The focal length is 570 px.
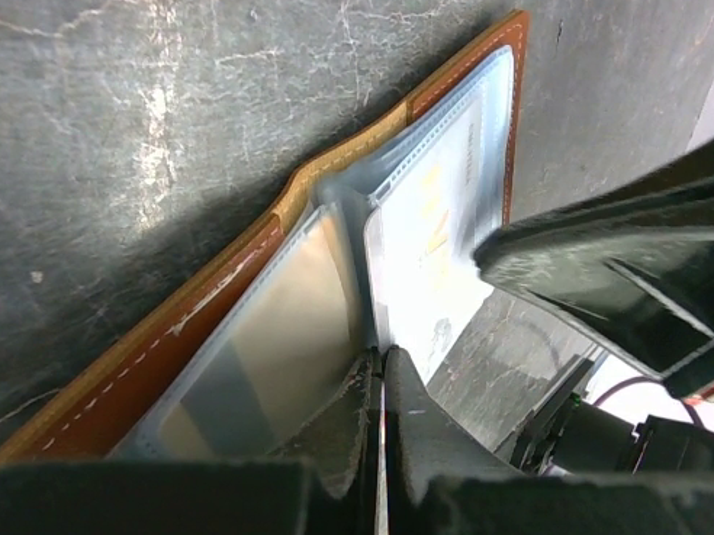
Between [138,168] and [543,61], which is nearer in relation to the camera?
[138,168]

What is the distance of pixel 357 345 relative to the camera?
0.442 ft

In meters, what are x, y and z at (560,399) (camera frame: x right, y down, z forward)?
(0.174, 0.113, 0.471)

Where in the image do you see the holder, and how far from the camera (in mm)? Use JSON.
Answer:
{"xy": [259, 345], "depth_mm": 104}

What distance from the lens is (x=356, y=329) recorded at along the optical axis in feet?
0.433

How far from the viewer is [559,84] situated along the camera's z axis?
0.213 metres

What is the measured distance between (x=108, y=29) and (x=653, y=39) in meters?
0.319

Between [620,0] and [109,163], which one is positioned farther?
[620,0]

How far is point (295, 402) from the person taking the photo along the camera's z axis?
0.390ft

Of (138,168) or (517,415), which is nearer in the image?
(138,168)

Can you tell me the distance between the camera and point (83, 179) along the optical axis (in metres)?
0.079

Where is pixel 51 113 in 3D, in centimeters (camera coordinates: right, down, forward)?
(-3.7, -1.9, 7.3)

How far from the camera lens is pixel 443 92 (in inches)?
5.26

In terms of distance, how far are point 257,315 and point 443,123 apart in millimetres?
61

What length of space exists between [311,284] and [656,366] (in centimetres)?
13.2

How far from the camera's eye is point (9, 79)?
0.068 meters

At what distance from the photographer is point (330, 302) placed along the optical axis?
0.118 meters

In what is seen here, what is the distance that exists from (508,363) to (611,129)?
140 millimetres
